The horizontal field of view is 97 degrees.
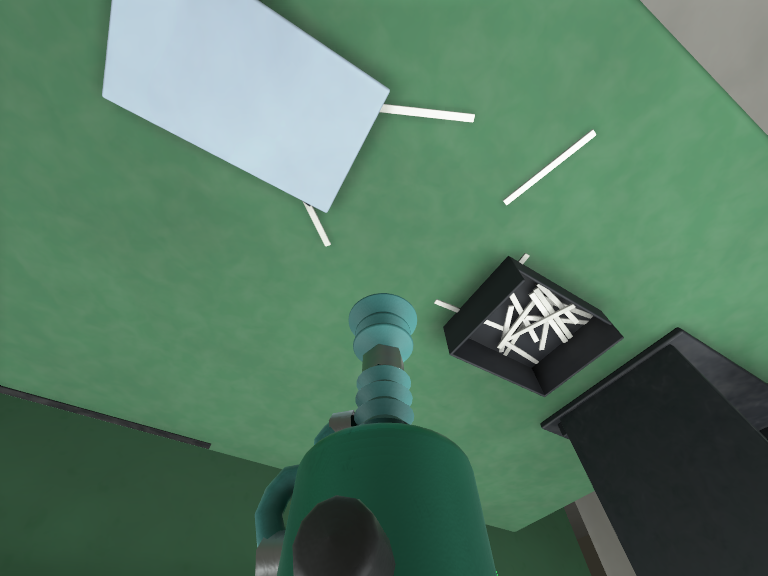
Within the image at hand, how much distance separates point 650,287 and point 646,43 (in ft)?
1.536

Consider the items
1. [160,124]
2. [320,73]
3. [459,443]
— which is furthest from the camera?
[459,443]

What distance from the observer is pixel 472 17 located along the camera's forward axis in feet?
1.537

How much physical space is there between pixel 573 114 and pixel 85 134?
778 millimetres

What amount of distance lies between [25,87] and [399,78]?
558 millimetres

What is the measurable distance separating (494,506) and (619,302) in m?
0.988

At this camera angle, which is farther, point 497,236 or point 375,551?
point 497,236

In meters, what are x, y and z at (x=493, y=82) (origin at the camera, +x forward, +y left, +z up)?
(0.513, -0.164, 0.308)

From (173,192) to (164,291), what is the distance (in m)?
0.233

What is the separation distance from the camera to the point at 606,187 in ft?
1.988

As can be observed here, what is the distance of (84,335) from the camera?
791mm

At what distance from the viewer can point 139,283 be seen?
0.711m

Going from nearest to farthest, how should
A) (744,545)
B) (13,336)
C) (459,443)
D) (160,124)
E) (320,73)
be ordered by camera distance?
1. (320,73)
2. (160,124)
3. (744,545)
4. (13,336)
5. (459,443)

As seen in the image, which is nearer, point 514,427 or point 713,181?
point 713,181

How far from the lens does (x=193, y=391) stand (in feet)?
2.980

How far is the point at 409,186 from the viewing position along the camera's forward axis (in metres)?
0.601

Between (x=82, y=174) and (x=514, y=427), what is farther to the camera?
(x=514, y=427)

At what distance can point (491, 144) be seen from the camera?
563 millimetres

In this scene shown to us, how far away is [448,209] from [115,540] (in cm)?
141.7

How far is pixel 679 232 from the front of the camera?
65.8 cm

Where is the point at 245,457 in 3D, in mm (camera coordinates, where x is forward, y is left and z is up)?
(1095, 444, -544)

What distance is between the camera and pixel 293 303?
29.33 inches

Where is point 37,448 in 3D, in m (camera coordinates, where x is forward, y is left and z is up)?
(1.133, 1.150, -0.533)
